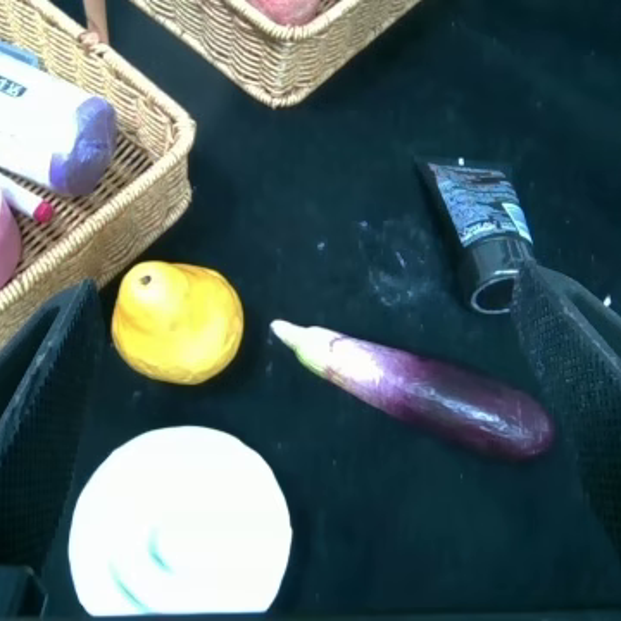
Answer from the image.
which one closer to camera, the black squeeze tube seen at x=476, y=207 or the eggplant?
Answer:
The eggplant
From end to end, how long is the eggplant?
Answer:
16.8 cm
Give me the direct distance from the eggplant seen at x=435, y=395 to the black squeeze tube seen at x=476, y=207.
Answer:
13.8 cm
